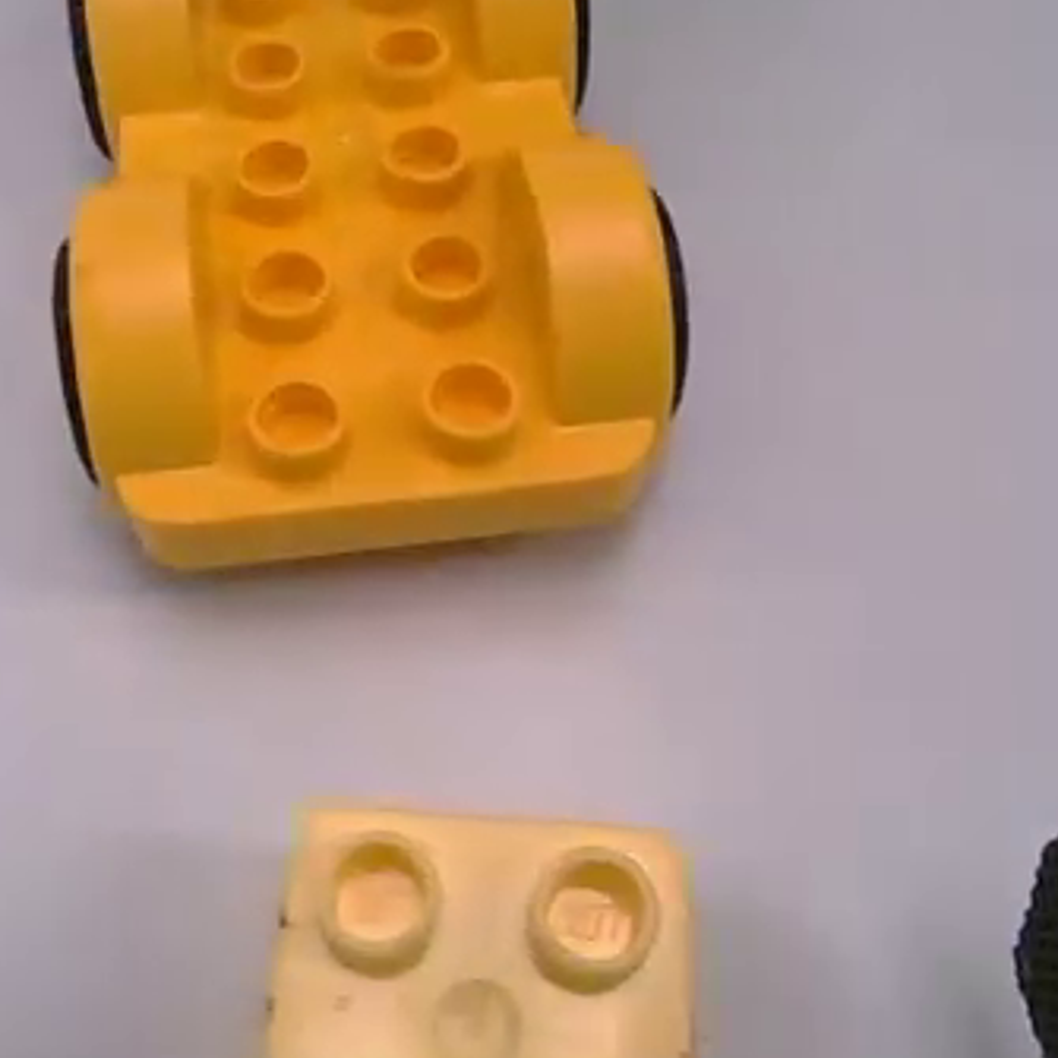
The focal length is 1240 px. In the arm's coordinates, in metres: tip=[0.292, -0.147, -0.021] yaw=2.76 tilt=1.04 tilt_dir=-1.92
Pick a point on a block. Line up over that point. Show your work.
Block: at (478, 1034)
Where the gripper would land: (437, 907)
Offset right in the picture ~ 0.003 m
Offset up in the picture ~ -0.010 m
Picture right, in the arm's axes = (cos(yaw), sin(yaw)) = (cos(2.76), sin(2.76)) = (-0.928, 0.372)
Picture up, in the arm's axes = (-sin(yaw), cos(yaw)) = (-0.372, -0.928)
Move = offset right * picture right + offset up * picture up = 0.003 * (-0.928, 0.372) + (-0.010) * (-0.372, -0.928) = (0.001, 0.010) m
New position = tip + move = (0.292, -0.147) + (0.001, 0.010) = (0.293, -0.137) m
Length of the move = sqrt(0.001**2 + 0.010**2) = 0.010 m
Lined up already (within 0.02 m)? 0.010 < 0.02, so yes
